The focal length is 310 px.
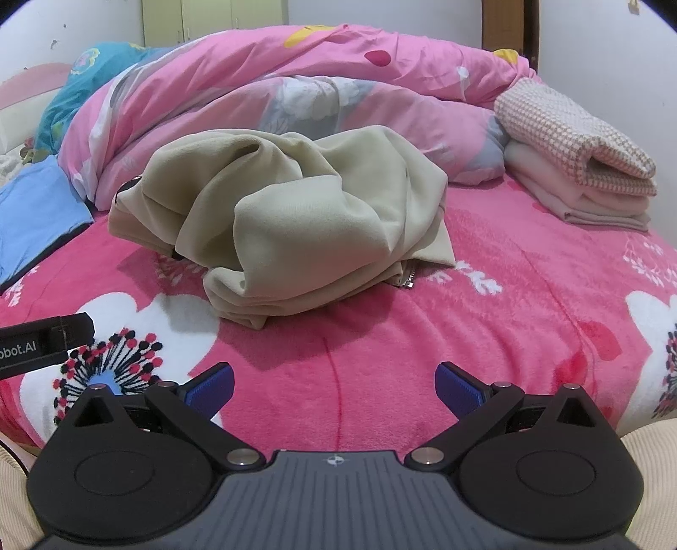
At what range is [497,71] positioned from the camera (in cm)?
53.3

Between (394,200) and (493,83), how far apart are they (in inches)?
23.04

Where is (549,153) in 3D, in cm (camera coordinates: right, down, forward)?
(34.3, -22.2, 39.1)

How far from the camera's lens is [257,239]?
18.3 centimetres

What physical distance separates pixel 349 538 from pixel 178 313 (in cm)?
26.3

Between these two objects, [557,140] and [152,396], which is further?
[557,140]

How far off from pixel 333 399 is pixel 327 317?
0.252 feet

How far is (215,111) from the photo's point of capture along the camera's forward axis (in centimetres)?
42.4

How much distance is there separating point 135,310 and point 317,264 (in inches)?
7.45

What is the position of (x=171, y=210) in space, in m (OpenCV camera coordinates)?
(-0.117, -0.056, 0.196)

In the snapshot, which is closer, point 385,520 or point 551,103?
point 385,520

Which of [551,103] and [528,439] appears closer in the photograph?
[528,439]

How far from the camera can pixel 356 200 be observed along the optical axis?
223 mm

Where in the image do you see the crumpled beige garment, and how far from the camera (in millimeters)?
[291,220], 188 millimeters

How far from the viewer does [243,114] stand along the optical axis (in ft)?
1.423

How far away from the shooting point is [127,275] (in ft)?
0.991

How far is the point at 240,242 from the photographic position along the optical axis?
18.1 cm

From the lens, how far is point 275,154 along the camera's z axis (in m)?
0.189
